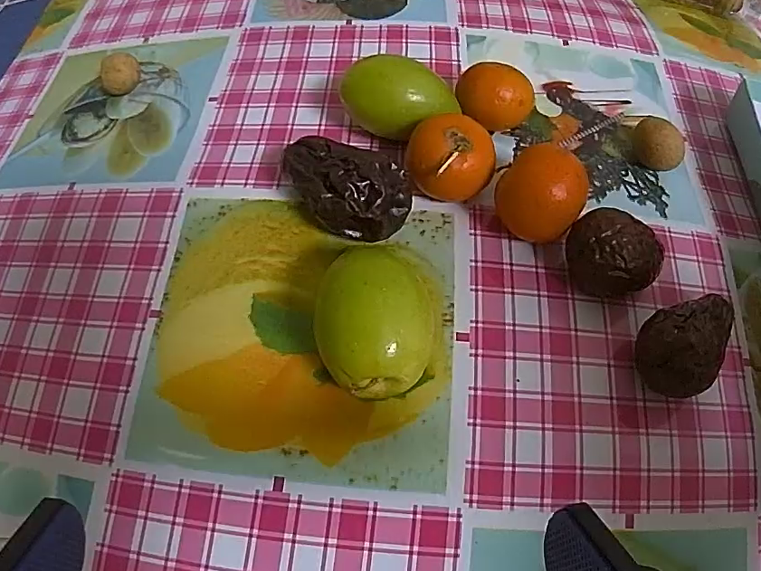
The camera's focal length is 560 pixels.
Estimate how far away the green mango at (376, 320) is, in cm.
18.2
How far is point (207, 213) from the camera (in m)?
0.229
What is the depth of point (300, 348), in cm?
20.0
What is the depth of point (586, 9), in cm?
26.6
